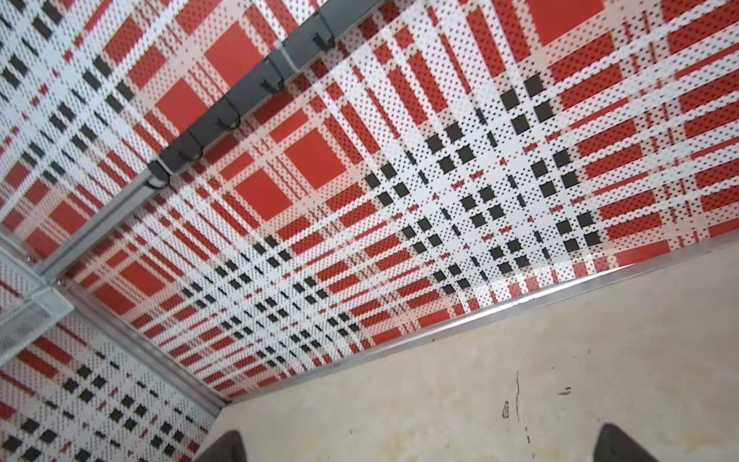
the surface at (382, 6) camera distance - 0.412 m.
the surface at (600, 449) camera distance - 0.076 m.
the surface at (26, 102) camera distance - 0.606 m.
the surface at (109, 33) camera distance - 0.515 m.
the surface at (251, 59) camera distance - 0.483 m.
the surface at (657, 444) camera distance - 0.290 m.
